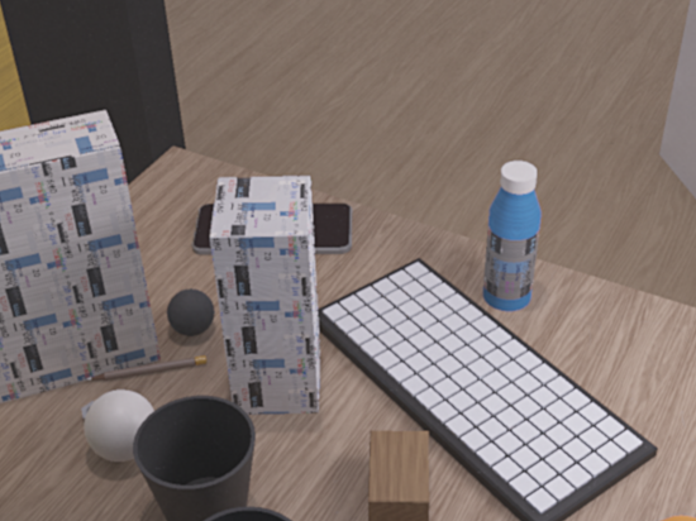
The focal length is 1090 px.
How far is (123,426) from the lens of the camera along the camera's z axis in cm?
84.4

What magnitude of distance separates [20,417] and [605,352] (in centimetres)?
50.7

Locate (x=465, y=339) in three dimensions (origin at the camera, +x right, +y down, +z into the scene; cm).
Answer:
(10.3, 6.9, 95.4)

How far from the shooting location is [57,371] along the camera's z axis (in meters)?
0.93

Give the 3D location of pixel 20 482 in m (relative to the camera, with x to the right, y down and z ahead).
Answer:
(-0.259, 0.176, 0.866)

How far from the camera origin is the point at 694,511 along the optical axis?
828mm

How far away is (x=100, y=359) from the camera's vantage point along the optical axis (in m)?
0.94

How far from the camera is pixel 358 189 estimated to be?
2468 mm

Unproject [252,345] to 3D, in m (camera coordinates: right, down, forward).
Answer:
(-0.075, 0.068, 0.862)

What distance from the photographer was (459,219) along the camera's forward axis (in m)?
2.38

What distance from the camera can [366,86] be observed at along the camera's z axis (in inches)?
110.45

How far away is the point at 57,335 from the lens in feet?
2.98

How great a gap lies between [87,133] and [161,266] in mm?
253

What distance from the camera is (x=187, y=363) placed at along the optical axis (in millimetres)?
955
